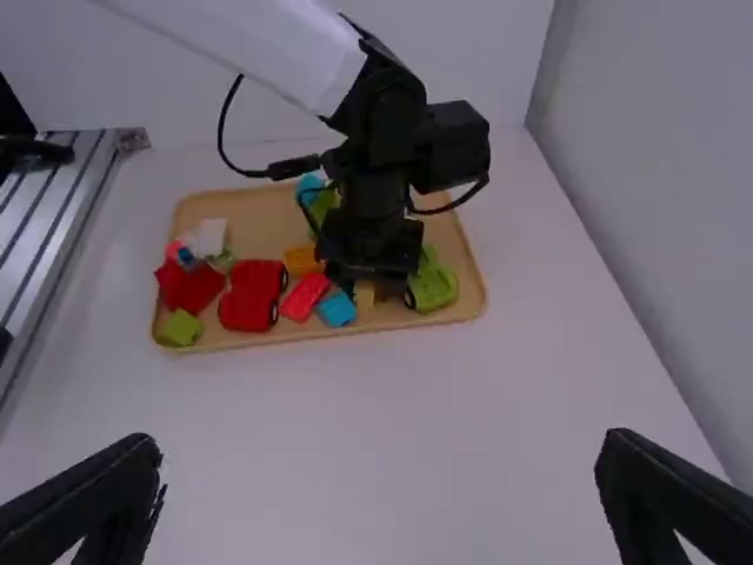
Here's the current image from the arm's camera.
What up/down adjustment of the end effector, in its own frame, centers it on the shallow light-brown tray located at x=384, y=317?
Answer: down: 18.5cm
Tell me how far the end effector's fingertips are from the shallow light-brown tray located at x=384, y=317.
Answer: 42.8cm
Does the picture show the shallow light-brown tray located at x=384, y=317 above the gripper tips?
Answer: yes
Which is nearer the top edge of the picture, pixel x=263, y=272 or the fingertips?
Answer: pixel x=263, y=272
